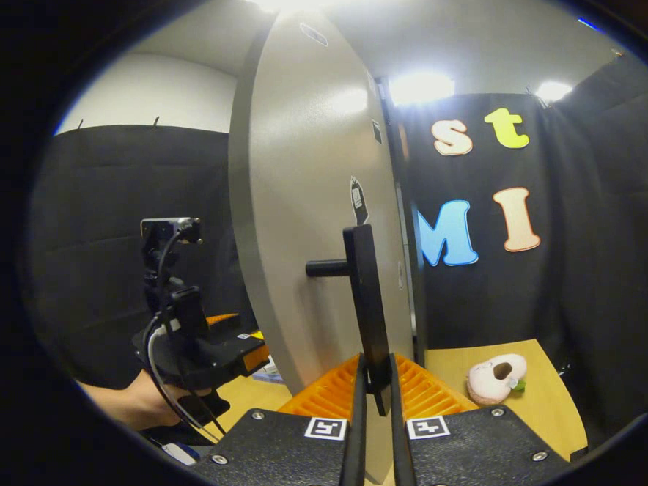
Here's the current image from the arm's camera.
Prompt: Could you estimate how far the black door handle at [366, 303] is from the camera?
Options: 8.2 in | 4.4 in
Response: 4.4 in

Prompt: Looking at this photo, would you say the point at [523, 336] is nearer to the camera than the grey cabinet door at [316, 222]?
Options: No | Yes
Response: No

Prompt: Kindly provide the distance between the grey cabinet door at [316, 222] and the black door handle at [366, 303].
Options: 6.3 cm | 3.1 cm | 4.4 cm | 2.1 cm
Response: 6.3 cm

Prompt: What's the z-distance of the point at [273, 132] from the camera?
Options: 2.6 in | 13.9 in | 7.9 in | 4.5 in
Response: 4.5 in

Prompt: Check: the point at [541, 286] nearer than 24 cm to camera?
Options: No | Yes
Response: No

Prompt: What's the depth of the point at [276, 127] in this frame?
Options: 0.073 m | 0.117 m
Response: 0.117 m

